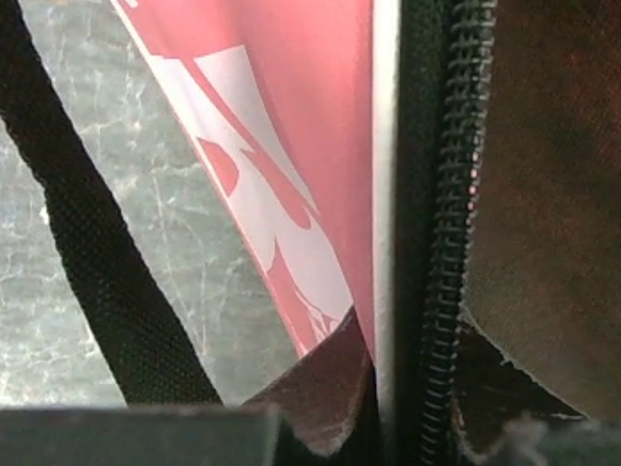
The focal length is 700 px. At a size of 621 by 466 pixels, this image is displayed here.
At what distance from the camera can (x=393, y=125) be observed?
0.231 feet

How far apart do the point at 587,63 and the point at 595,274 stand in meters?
0.05

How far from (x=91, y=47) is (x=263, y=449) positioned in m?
0.52

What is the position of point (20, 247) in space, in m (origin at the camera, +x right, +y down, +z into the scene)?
(-0.181, 0.008, 0.475)

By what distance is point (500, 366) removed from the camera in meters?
0.09

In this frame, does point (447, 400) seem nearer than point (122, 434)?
No

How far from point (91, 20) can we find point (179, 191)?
0.450ft

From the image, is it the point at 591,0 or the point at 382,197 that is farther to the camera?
the point at 591,0

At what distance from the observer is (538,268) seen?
16.6cm

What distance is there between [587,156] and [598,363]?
0.06 metres

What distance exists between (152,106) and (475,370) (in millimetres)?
463

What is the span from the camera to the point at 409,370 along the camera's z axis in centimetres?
8.1

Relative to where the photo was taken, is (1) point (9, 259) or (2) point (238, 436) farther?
(1) point (9, 259)

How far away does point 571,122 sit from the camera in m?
0.15

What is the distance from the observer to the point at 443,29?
65mm

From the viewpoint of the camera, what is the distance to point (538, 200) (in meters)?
0.16

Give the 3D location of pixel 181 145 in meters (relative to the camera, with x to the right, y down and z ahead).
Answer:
(-0.091, -0.063, 0.518)

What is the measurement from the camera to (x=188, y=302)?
0.49m

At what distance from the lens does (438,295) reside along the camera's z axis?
0.08 m

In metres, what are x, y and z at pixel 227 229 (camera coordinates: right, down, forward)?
(-0.057, -0.003, 0.513)

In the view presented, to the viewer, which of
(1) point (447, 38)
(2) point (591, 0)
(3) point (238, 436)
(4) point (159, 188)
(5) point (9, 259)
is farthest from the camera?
(4) point (159, 188)

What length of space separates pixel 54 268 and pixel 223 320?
4.44 inches

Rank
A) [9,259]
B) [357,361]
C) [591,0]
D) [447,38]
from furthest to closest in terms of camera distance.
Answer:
1. [9,259]
2. [591,0]
3. [357,361]
4. [447,38]
